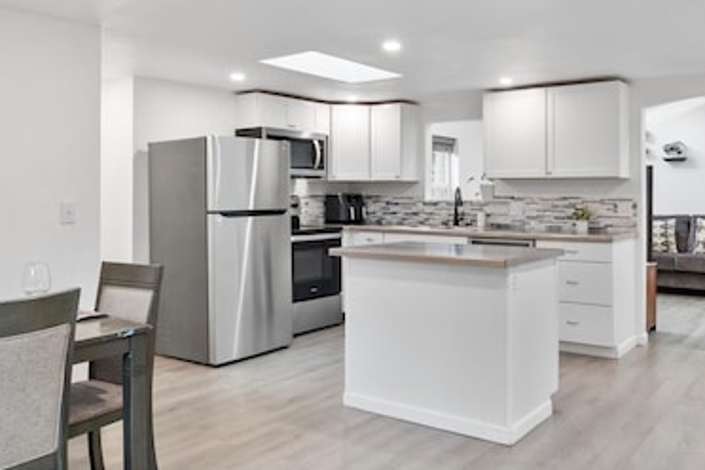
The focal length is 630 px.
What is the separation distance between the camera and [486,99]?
567cm

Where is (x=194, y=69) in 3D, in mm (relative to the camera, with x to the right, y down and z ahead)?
(-1212, -1305, 5028)

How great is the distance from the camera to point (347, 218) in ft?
22.1

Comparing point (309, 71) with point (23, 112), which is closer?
point (23, 112)

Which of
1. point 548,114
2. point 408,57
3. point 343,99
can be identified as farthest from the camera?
point 343,99

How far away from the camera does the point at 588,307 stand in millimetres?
4816

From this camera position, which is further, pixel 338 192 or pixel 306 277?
pixel 338 192

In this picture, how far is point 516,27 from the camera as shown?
141 inches

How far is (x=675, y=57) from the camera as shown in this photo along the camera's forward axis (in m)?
4.21

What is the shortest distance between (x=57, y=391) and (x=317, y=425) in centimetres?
166

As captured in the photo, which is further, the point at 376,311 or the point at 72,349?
the point at 376,311

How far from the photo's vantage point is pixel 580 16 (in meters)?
3.29

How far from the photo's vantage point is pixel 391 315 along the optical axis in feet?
11.9

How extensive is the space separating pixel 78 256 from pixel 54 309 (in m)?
1.96

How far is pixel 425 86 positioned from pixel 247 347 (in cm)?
273

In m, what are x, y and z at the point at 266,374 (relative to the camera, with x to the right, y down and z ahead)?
(-0.59, 0.97, 4.64)

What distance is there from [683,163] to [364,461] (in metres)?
6.81

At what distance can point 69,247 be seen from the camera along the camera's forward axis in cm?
389

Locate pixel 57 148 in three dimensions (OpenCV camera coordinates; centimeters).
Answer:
(-165, -50, 378)

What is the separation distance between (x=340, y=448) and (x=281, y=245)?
239 centimetres

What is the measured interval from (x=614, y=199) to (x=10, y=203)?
14.6 feet

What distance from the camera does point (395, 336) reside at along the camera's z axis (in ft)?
11.9

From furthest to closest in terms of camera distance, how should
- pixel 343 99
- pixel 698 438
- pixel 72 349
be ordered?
pixel 343 99
pixel 698 438
pixel 72 349
